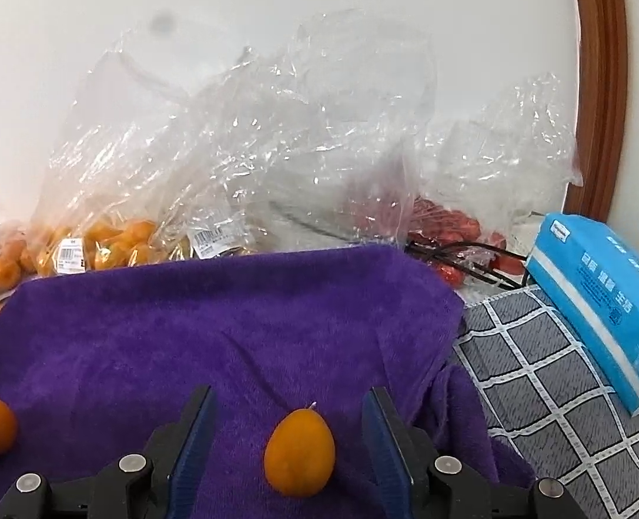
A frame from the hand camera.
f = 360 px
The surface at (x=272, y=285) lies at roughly 0.264 metres from the camera.
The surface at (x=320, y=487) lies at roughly 0.132 metres from the camera.
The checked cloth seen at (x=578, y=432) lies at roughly 0.148 metres from the camera.
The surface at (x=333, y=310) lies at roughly 0.256 metres from the camera.
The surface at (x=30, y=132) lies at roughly 0.329 metres from the camera.
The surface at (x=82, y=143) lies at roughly 0.288 metres from the camera.
